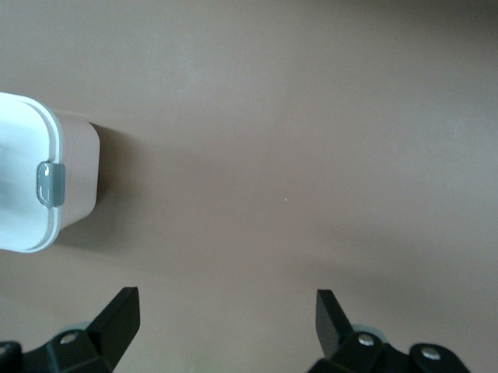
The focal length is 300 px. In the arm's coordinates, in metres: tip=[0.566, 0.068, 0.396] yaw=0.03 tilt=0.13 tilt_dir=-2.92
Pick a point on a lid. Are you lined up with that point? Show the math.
Lid: at (32, 137)
Where the gripper would land: (271, 189)
Error right in the image ≈ -0.308 m
Error up in the image ≈ 0.095 m
Image right, in the arm's axes = (cos(yaw), sin(yaw)) = (cos(0.03), sin(0.03)) = (1.000, 0.030)
Image up, in the arm's axes = (-sin(yaw), cos(yaw)) = (-0.030, 1.000)
Move = error right * image right + error up * image up = -0.308 * (1.000, 0.030) + 0.095 * (-0.030, 1.000) = (-0.311, 0.086) m
Goal = tip + move = (0.566, 0.068) + (-0.311, 0.086) = (0.255, 0.154) m
Distance to move = sqrt((-0.311)^2 + 0.086^2) = 0.323 m
Lined up (within 0.02 m)? 0.323 >= 0.02, so no
